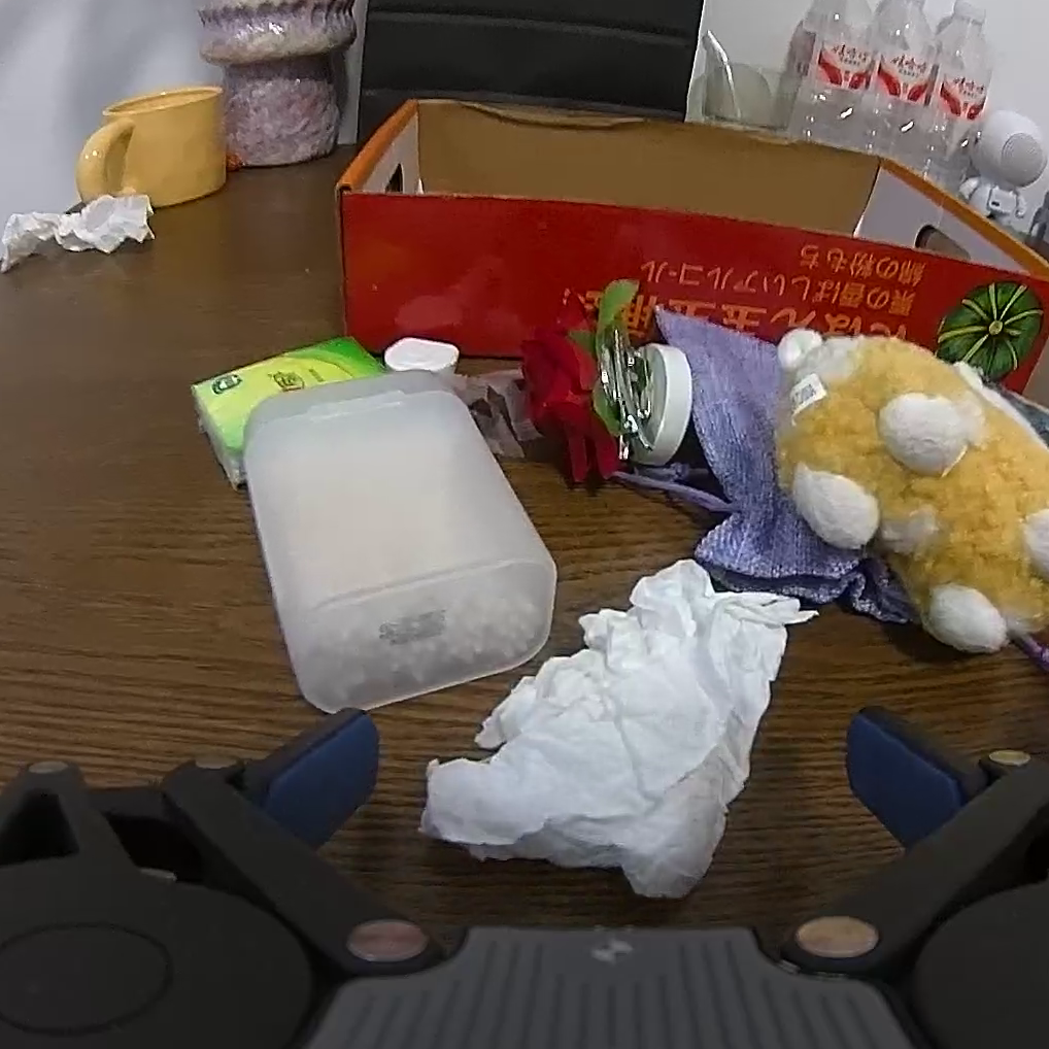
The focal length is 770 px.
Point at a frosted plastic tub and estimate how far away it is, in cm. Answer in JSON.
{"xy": [409, 564], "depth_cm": 16.6}
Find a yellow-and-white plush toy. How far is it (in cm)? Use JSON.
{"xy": [902, 457], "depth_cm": 17.7}
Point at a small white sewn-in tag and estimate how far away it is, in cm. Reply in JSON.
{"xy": [810, 386], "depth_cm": 19.0}
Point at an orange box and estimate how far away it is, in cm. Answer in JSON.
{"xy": [477, 220], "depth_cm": 26.9}
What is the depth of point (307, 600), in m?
0.156
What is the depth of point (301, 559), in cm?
16.2
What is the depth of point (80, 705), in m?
0.162
